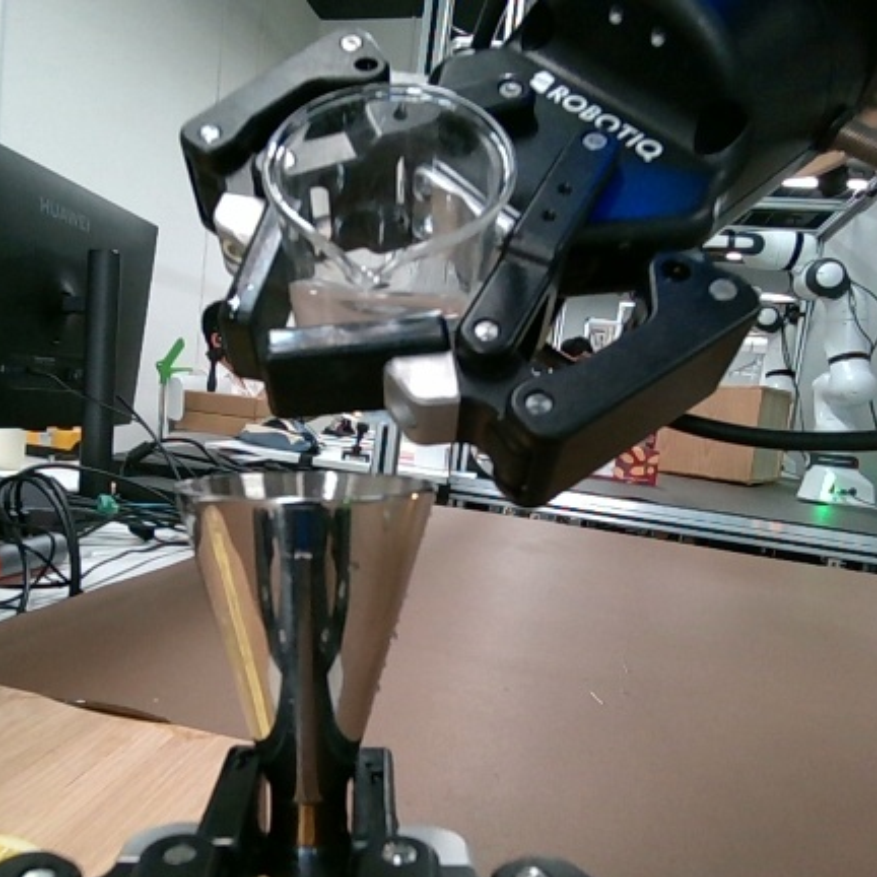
**Question:** Which has the larger depth value, the metal jigger seen at (303, 553) or the cup seen at (384, 177)?
**Answer:** My answer is the cup.

**Question:** Width of the cup seen at (384, 177) please. (in cm) A rough figure will do.
**Answer:** Something like 5 cm.

**Question:** How far from the cup seen at (384, 177) is the metal jigger seen at (303, 553) (cm)? A rough figure will do.
**Answer:** About 10 cm, straight-line.

